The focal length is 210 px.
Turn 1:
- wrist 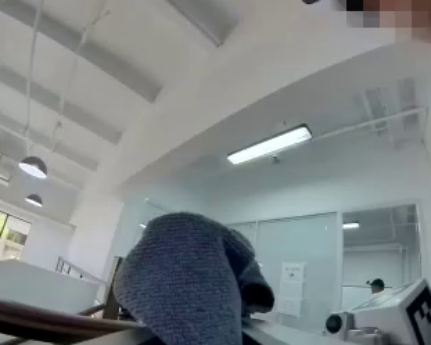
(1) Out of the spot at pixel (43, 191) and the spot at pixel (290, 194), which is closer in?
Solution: spot at pixel (290, 194)
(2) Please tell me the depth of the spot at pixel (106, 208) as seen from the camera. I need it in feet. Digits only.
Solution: 11.7
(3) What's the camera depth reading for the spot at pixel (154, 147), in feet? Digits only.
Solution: 6.9
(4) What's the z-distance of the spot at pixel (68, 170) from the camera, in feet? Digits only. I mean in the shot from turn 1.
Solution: 17.6
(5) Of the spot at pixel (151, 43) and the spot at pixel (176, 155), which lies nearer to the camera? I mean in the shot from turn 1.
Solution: spot at pixel (176, 155)
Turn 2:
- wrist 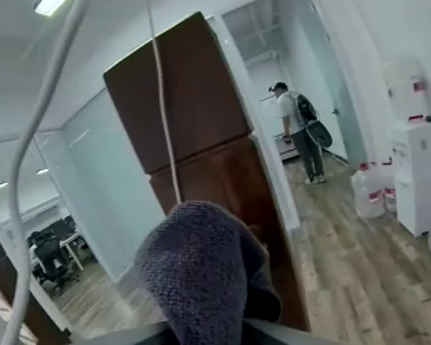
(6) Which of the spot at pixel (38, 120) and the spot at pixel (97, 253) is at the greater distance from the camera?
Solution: spot at pixel (97, 253)
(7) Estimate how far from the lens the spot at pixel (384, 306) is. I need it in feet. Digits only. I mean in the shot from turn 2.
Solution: 3.0
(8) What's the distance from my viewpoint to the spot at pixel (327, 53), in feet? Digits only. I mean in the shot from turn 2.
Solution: 7.6
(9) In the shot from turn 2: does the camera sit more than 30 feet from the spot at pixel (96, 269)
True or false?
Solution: false
